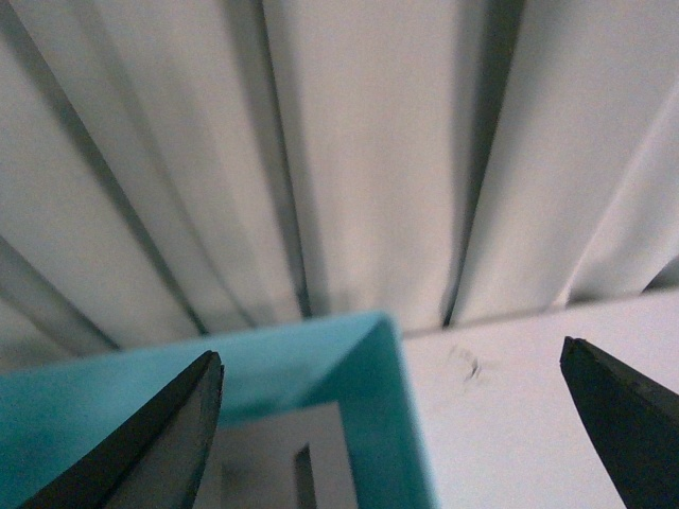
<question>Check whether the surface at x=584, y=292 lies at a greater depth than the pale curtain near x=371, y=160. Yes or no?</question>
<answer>Yes</answer>
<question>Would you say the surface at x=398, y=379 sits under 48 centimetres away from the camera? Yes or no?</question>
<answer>Yes</answer>
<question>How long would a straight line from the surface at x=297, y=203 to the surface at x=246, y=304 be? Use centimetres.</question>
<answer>They're about 9.0 centimetres apart.</answer>
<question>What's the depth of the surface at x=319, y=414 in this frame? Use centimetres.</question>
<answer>Approximately 25.0 centimetres.</answer>
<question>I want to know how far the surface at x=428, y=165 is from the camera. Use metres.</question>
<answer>Roughly 0.243 metres.</answer>
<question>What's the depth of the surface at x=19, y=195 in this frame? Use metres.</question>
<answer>It's 0.205 metres away.</answer>
